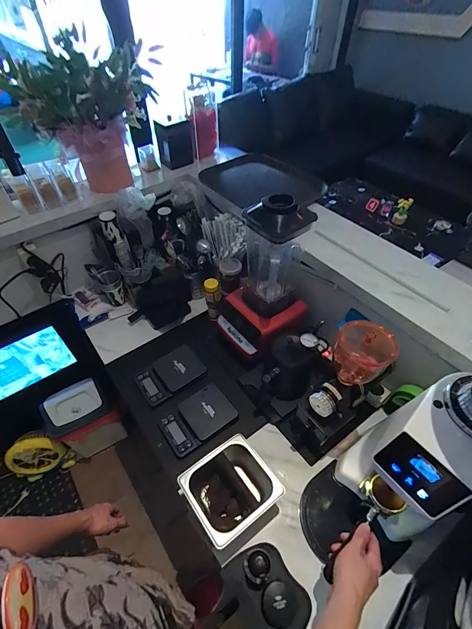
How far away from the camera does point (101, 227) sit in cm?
99.0

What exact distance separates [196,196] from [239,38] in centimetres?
189.5

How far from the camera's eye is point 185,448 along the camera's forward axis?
748 millimetres

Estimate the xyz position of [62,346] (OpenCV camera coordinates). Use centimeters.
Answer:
(-69.9, 13.5, 118.7)

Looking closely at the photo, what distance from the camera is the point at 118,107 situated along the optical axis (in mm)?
968

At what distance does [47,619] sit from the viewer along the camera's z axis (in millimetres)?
235

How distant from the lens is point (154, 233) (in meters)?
1.05

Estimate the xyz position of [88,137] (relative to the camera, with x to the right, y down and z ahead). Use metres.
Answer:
(-0.432, -0.509, 0.915)

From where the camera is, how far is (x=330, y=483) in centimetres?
70.3

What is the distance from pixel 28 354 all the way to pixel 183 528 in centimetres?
95.6

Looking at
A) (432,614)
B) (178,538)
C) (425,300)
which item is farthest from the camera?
(178,538)

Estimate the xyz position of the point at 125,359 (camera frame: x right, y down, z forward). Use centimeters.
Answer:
(-35.2, 14.8, 94.4)

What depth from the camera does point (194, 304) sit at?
44.00 inches

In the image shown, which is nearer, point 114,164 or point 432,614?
point 432,614

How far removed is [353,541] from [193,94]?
4.147ft

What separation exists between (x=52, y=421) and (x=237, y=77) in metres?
2.54

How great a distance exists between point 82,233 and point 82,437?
0.83 meters

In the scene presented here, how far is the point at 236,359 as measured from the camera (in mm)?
914

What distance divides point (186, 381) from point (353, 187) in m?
2.02

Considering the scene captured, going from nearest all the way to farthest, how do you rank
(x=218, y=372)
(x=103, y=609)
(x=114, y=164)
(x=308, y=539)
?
(x=103, y=609) < (x=308, y=539) < (x=218, y=372) < (x=114, y=164)

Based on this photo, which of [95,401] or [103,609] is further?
[95,401]

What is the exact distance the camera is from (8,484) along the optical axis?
4.284 feet

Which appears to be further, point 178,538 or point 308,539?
point 178,538
